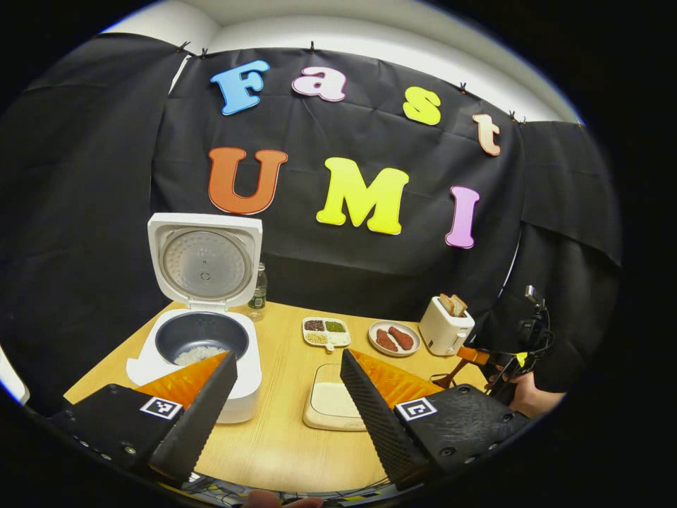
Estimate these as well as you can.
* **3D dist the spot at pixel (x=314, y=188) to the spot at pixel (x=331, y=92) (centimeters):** 47.4
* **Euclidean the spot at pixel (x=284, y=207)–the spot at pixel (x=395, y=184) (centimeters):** 43.1
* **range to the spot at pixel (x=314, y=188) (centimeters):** 78.2
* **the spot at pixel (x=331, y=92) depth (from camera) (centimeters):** 67.8
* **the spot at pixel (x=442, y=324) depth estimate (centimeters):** 59.8
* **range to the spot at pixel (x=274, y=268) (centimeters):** 82.3
